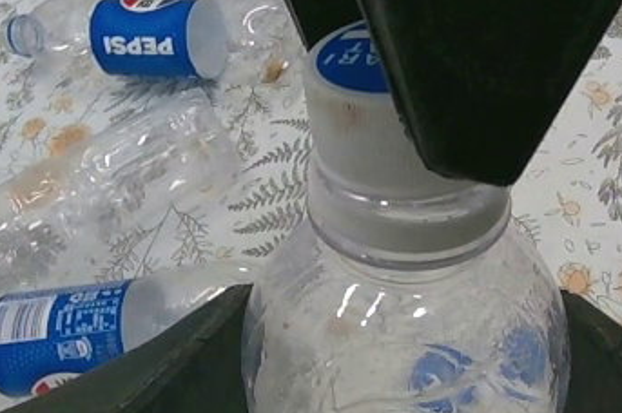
Question: Does the white cap at <365, 154> lie more than 4 cm away from the gripper's fingertips in a direct line? Return a boolean.
Answer: True

Question: Which vertical direction in the frame gets the bottle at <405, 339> over to the white cap at <365, 154>?
Answer: Up

